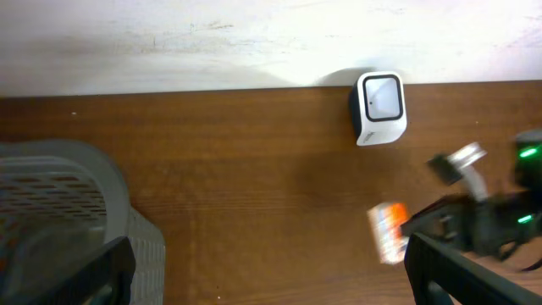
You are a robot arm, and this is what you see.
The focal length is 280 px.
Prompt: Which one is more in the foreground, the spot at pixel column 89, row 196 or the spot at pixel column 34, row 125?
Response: the spot at pixel column 89, row 196

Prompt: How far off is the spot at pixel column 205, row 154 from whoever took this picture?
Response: 0.538 m

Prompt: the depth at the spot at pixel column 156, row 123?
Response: 0.555 m

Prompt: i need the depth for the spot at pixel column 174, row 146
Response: 0.541 m

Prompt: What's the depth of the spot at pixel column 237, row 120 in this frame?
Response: 0.567 m

